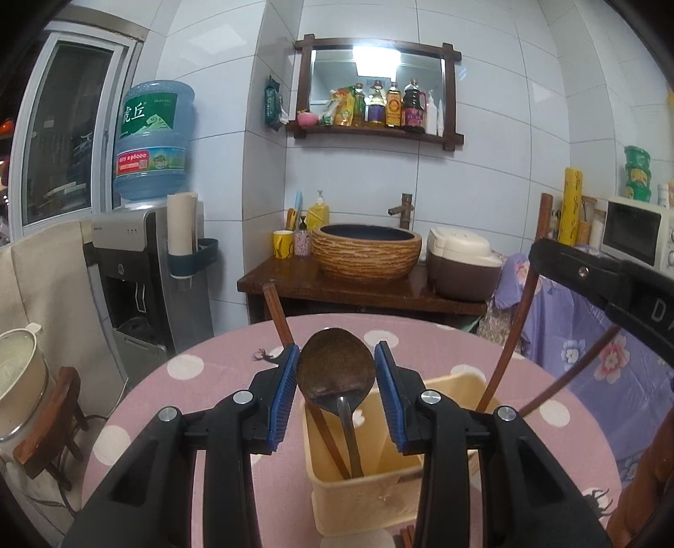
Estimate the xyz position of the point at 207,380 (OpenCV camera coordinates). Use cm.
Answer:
(-20.9, 15.6, 35.5)

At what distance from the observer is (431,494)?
3.9 centimetres

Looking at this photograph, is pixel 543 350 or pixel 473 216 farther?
pixel 473 216

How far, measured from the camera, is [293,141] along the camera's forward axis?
3.400 feet

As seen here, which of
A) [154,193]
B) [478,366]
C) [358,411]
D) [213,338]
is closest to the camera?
[358,411]

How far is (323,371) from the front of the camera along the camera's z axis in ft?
0.365

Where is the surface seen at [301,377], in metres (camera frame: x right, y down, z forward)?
(-0.017, 0.044, 0.114)

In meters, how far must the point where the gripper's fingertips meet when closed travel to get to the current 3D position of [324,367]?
0.020

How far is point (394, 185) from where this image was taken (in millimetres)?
1050

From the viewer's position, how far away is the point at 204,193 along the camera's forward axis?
760mm

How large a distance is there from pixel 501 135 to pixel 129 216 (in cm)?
147.8

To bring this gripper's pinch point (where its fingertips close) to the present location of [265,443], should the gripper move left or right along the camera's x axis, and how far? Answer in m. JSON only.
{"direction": "left", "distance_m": 0.020}

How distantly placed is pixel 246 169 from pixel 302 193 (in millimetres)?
392

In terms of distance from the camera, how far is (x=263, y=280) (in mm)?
797

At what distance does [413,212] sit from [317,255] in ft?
1.698

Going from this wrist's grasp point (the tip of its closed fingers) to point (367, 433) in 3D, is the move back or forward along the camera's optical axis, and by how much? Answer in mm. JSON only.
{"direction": "forward", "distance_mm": 48}

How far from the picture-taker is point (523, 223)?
3.314 feet

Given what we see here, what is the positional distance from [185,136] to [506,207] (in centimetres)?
134.4

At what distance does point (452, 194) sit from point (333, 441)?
1127mm

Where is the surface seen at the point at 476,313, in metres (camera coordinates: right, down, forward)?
(0.420, 0.093, 0.702)

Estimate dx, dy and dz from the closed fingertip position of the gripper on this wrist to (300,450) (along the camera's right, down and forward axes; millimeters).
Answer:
(-44, 166, 131)

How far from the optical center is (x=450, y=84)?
81.4 cm

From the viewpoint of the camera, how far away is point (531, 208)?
97.4 centimetres

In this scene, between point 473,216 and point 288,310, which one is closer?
point 288,310

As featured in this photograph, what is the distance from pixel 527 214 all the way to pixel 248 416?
138.5cm

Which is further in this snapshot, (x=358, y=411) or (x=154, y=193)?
(x=154, y=193)

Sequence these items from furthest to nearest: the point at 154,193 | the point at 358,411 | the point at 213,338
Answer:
1. the point at 154,193
2. the point at 213,338
3. the point at 358,411
